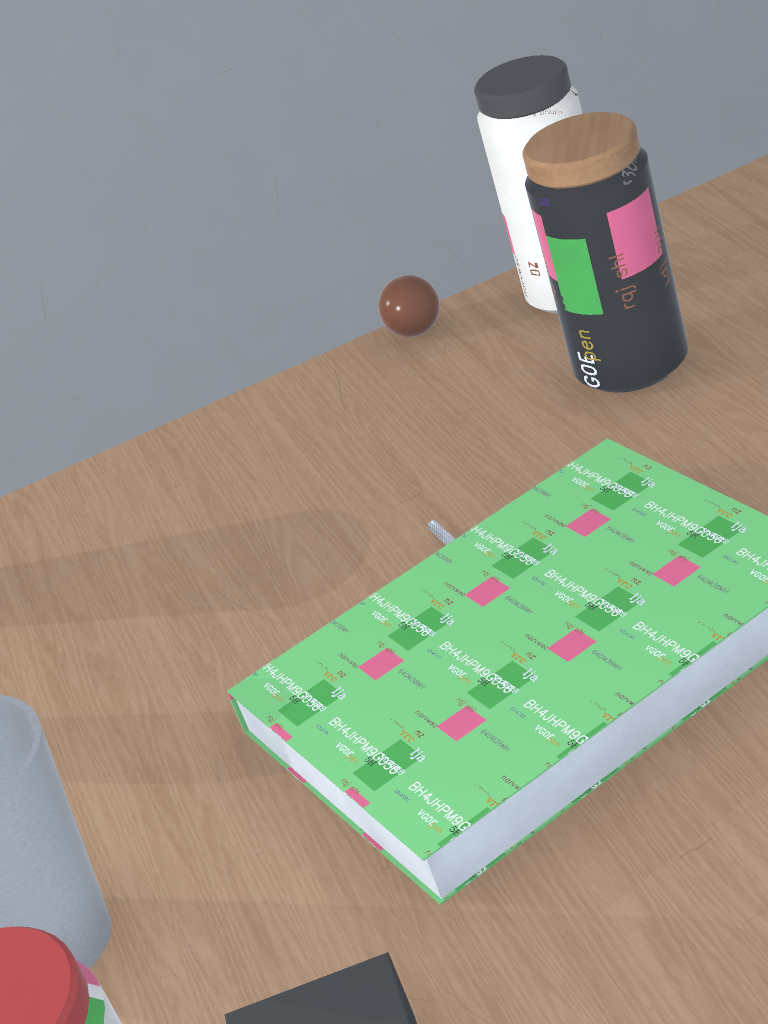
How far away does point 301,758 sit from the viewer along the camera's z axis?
84.2 centimetres

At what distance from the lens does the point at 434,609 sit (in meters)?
0.890

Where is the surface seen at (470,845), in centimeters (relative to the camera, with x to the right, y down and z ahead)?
(3.7, 14.1, 77.1)

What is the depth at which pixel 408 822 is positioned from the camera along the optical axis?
775 millimetres

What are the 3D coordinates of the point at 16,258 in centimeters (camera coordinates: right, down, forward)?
(-27.8, -19.2, 137.7)

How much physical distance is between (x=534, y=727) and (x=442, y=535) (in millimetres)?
194

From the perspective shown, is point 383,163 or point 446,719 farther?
point 383,163

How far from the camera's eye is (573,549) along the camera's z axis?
89.7 centimetres

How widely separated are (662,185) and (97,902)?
3.113 ft

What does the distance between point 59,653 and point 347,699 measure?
0.712 feet

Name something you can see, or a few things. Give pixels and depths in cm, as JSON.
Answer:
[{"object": "jar", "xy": [605, 251], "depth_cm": 99.3}, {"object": "ball", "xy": [409, 305], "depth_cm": 114.7}]

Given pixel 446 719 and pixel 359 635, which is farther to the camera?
pixel 359 635

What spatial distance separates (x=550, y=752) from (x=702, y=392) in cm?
31.7

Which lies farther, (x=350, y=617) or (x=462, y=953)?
(x=350, y=617)

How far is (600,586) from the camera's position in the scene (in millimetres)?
868

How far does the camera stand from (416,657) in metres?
0.863

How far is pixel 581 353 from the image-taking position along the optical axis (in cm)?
104.3

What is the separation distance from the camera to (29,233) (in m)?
1.372
